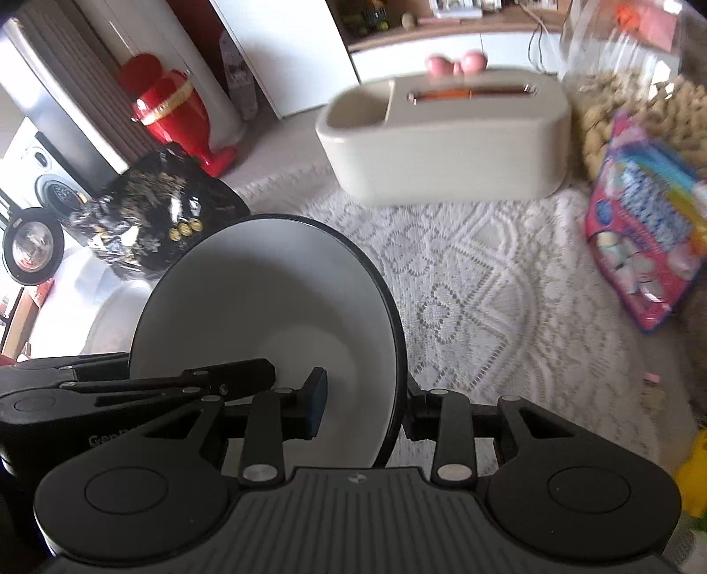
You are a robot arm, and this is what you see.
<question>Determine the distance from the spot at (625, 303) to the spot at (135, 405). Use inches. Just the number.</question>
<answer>13.0</answer>
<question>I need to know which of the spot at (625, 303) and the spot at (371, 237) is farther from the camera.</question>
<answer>spot at (371, 237)</answer>
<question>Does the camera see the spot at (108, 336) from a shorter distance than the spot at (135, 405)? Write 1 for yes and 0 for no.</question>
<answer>0</answer>
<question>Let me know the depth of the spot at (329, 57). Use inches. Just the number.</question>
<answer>46.0</answer>
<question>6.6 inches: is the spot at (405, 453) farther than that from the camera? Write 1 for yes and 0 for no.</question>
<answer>1</answer>
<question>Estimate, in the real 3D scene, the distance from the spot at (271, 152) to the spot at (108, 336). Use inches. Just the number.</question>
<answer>48.0</answer>
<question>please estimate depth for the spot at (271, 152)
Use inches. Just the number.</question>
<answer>51.8</answer>
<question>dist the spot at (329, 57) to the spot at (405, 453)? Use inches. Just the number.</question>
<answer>59.9</answer>
